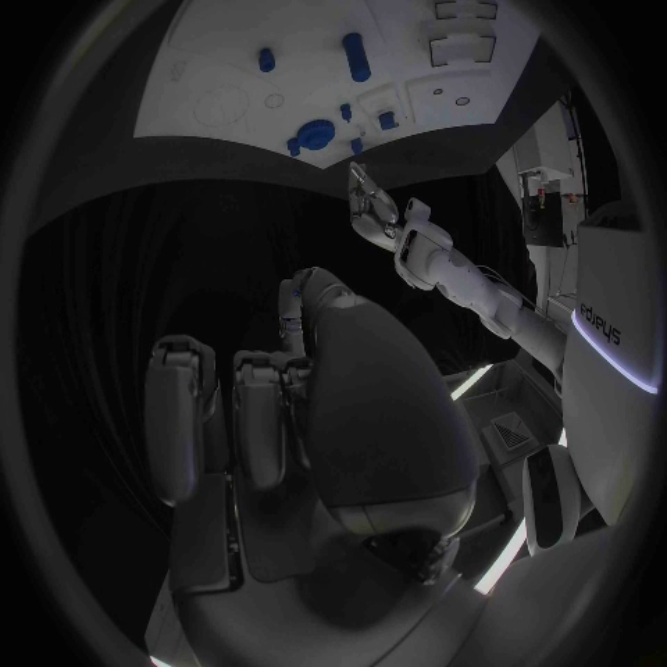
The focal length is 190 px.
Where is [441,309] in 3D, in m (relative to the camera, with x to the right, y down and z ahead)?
(0.782, -0.125, 1.159)

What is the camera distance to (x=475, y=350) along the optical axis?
4.069 ft

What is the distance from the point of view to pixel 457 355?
1.290 m

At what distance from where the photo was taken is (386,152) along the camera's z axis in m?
0.348

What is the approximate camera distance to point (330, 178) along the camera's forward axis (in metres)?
0.468

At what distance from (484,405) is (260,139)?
3.513 m

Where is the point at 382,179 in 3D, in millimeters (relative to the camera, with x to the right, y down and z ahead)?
(188, -426, 556)

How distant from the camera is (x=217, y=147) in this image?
0.190m

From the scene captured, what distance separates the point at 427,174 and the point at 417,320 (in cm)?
83.6

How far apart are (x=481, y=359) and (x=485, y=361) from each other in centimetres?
6.0

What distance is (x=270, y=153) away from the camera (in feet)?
0.859

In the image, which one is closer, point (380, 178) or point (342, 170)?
point (342, 170)

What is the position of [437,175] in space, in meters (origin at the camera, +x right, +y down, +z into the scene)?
(0.395, -0.458, 0.524)

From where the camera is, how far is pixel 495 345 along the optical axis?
1.180 meters

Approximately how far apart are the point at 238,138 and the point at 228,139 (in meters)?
0.014

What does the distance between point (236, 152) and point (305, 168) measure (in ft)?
0.619

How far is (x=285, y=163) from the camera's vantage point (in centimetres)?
31.5

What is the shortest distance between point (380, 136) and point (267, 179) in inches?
10.04

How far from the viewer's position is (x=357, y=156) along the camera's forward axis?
35.5 centimetres
